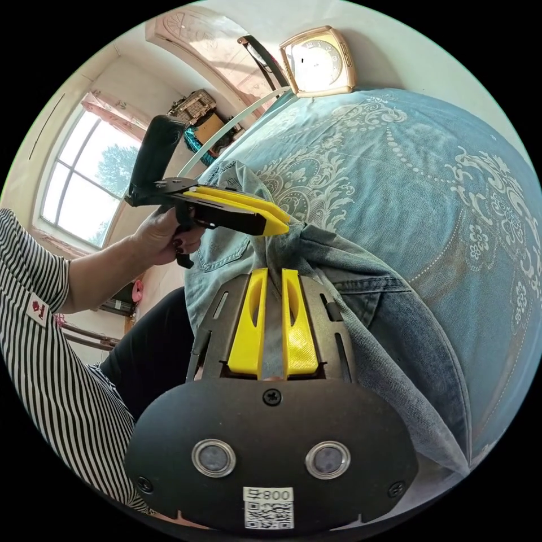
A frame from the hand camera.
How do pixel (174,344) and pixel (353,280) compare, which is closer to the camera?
Pixel (353,280), I think.

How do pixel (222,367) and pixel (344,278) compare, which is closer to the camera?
Pixel (222,367), I think.

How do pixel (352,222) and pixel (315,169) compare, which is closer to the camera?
Pixel (352,222), I think.

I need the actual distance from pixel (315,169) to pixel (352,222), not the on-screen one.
That's roughly 7.1 in.

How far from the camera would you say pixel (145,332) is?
The depth is 12.3 in.

